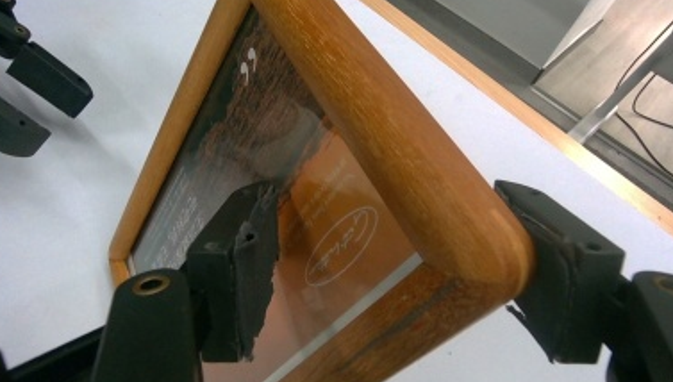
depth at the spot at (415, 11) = 1.64 meters
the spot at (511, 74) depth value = 1.60 meters
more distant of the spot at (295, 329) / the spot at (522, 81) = the spot at (522, 81)
